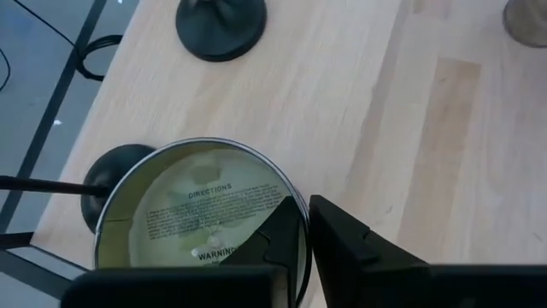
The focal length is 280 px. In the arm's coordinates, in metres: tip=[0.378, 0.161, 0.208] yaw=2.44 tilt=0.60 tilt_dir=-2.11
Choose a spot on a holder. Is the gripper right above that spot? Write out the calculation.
Holder: pixel (220, 25)
Going straight down, the gripper lands at: (304, 212)
Offset right in the picture ≈ -0.053 m
Offset up in the picture ≈ 0.127 m
Picture right, in the arm's axes = (cos(yaw), sin(yaw)) = (cos(2.44), sin(2.44)) = (-0.764, 0.645)
Picture up, in the arm's axes = (-sin(yaw), cos(yaw)) = (-0.645, -0.764)
Move = offset right × picture right + offset up × picture up = -0.053 × (-0.764, 0.645) + 0.127 × (-0.645, -0.764) = (-0.041, -0.131) m
New position = tip + move = (0.378, 0.161) + (-0.041, -0.131) = (0.337, 0.030) m
Distance to move = √((-0.041)² + (-0.131)²) = 0.137 m
Lined up (within 0.02 m)? 0.137 ≥ 0.02, so no
